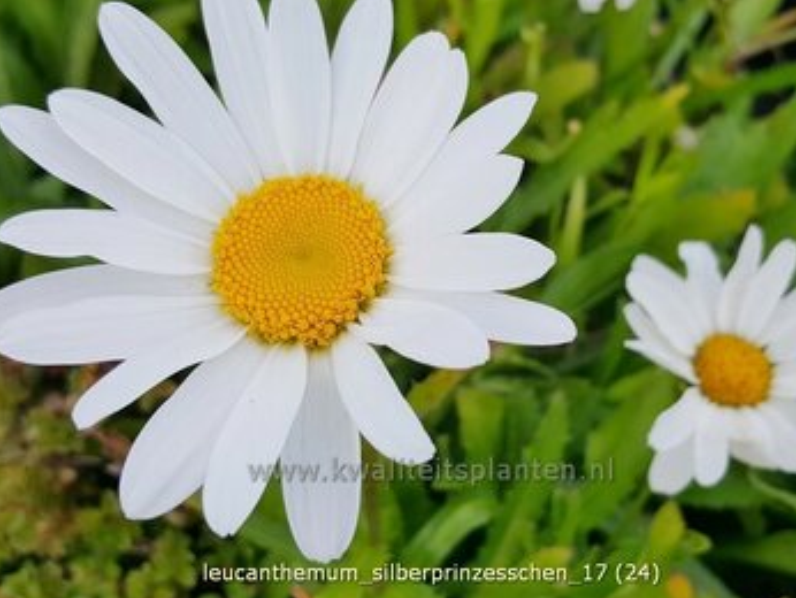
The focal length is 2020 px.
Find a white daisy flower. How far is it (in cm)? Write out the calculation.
Location: (270, 249)
Edges: (123, 507), (389, 1)
Apparent span = sqrt((389 - 123)^2 + (507 - 1)^2) = 572 px
Physical span ≈ 6.9 cm
Depth = focal length * physical span / apparent span = 2020 * 6.9 / 572 = 24.4 cm
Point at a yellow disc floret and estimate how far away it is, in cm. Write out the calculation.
Location: (300, 258)
Edges: (224, 307), (378, 210)
Apparent span = sqrt((378 - 224)^2 + (307 - 210)^2) = 182 px
Physical span ≈ 2.2 cm
Depth = focal length * physical span / apparent span = 2020 * 2.2 / 182 = 24.4 cm
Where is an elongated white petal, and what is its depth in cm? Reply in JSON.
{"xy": [72, 293], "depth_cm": 24.6}
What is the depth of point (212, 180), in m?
0.251
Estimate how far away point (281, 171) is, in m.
0.255
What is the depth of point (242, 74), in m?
0.250
